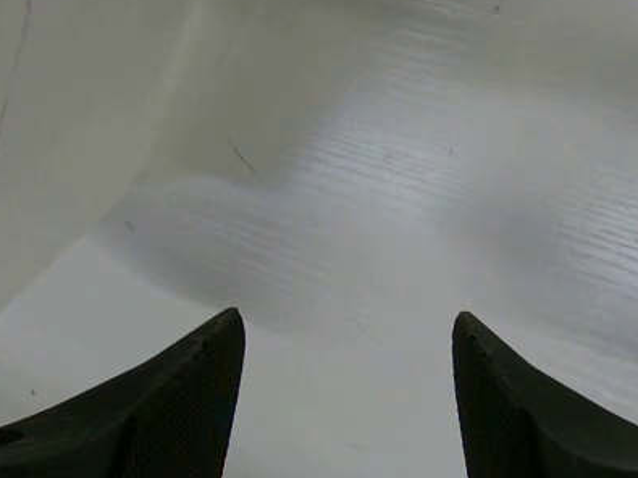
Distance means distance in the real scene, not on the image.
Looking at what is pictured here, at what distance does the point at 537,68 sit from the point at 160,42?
12.9 centimetres

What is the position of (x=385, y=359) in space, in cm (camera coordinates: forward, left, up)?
(25.8, -2.7, -4.9)

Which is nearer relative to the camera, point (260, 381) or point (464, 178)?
point (464, 178)

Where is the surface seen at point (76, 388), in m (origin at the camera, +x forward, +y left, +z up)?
(0.362, 0.134, -0.083)

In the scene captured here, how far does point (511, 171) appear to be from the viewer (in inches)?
7.86

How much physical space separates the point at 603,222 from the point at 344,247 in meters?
0.09

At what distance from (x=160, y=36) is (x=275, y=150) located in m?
0.06

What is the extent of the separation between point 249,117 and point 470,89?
82 millimetres

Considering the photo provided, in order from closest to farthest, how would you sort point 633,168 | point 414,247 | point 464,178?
point 633,168, point 464,178, point 414,247

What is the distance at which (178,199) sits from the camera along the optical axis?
26.5 cm

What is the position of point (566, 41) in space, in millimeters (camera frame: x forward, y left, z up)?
(175, -70, 56)

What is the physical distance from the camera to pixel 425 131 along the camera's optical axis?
0.21 m

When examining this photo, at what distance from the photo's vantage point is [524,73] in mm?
184

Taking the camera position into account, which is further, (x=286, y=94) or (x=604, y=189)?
(x=286, y=94)

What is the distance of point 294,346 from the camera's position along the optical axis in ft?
0.91

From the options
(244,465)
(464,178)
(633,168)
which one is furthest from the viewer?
(244,465)

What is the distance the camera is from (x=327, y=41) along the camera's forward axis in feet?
0.68

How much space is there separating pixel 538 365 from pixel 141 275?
17.8cm

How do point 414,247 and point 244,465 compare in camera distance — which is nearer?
point 414,247

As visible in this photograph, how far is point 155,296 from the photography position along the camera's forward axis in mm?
299

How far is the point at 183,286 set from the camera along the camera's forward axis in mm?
288

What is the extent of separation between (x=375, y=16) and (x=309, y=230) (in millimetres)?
84

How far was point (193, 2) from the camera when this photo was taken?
22.0cm
